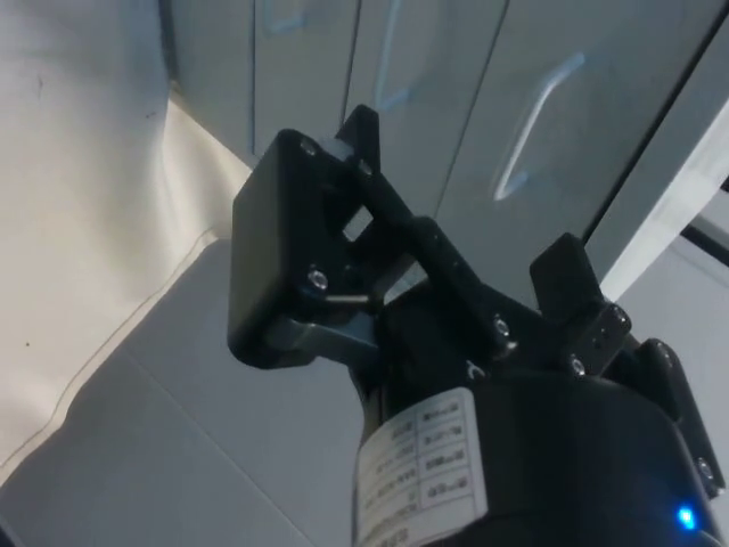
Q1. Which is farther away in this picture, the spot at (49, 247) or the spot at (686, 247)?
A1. The spot at (686, 247)

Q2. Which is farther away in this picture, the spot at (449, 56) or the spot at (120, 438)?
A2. The spot at (120, 438)

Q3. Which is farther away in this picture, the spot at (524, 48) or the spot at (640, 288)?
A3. The spot at (640, 288)

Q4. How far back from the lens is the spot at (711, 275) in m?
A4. 1.2 m

